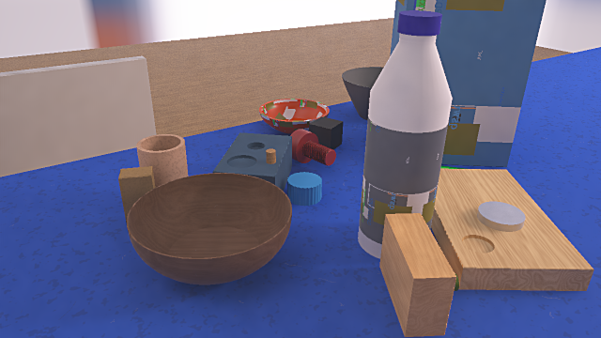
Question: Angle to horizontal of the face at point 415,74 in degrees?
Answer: 65

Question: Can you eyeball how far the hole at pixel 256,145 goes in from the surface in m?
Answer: 0.006

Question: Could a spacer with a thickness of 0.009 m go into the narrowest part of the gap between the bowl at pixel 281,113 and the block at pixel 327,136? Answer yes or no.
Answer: No

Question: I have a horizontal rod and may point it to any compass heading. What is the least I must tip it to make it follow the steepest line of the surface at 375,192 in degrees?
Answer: 90

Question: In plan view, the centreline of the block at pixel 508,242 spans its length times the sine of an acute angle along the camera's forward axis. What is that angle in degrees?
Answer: 90

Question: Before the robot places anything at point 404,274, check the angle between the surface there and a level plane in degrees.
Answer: 90

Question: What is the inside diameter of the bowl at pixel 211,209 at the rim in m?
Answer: 0.126

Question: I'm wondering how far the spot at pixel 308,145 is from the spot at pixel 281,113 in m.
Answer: 0.160

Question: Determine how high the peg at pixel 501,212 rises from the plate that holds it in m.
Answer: 0.007

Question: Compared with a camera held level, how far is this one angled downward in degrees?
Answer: 26

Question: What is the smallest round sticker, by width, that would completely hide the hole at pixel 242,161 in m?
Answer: 0.030

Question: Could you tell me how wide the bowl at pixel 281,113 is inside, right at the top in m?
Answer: 0.090

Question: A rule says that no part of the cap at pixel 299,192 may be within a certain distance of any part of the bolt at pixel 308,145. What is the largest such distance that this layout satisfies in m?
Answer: 0.037

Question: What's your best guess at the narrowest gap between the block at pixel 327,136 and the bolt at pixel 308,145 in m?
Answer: 0.019

